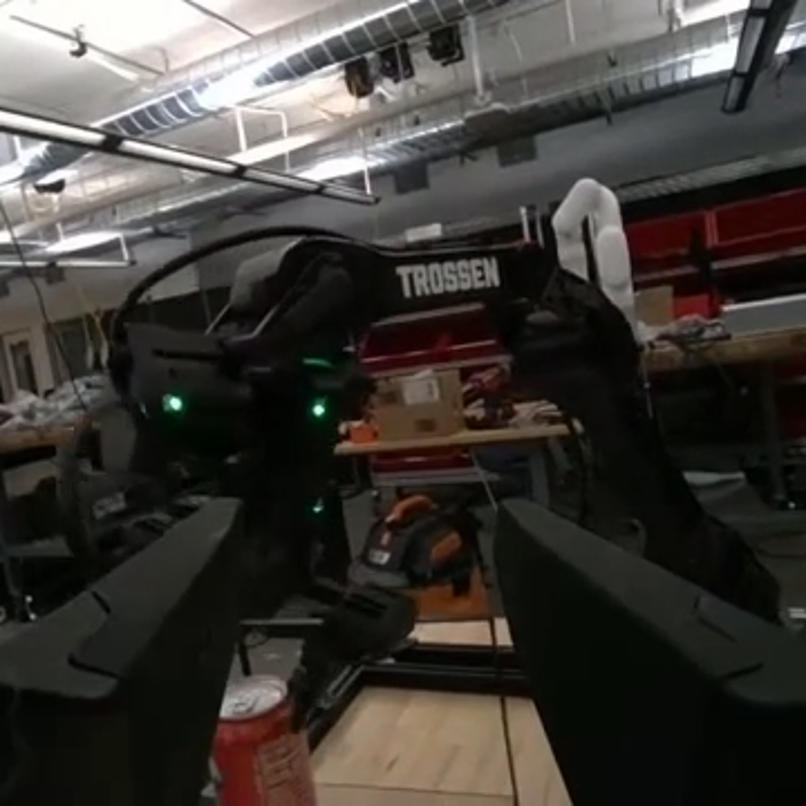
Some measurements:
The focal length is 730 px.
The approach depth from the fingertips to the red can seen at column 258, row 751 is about 24.9 cm.
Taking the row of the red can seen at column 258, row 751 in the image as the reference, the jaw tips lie above it.
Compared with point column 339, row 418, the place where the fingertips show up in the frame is lower.
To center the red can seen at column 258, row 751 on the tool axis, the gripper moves 4.4 cm left and 29.3 cm down.
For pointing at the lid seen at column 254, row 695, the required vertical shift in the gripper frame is down.
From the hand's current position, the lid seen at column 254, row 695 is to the left.
